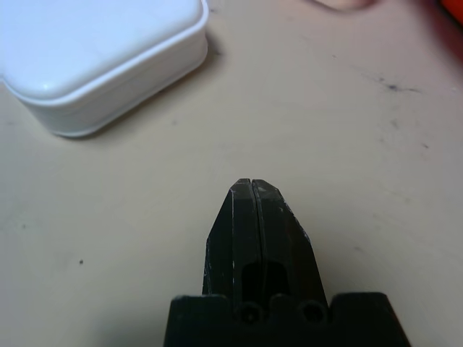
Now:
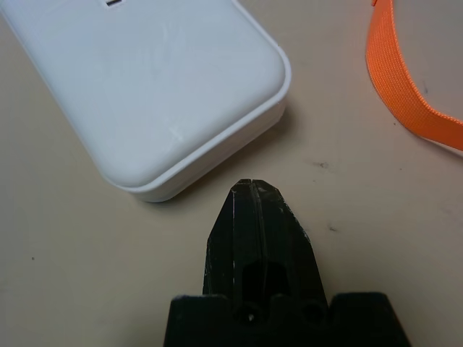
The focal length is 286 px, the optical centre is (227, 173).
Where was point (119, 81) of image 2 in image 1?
out of view
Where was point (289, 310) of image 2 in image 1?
on the gripper
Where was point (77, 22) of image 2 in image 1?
out of view
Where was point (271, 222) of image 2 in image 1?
on the gripper
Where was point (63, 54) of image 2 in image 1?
out of view
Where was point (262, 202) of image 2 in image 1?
on the gripper
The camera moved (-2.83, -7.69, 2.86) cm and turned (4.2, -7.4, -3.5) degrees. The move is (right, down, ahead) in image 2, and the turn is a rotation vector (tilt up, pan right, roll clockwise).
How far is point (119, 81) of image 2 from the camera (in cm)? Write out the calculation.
In image 1: out of view, so can't triangulate
Estimated depth ≈ 12.7 cm
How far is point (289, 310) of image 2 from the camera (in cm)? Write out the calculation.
In image 1: it moves with the camera, so can't triangulate
Estimated depth ≈ 6.0 cm
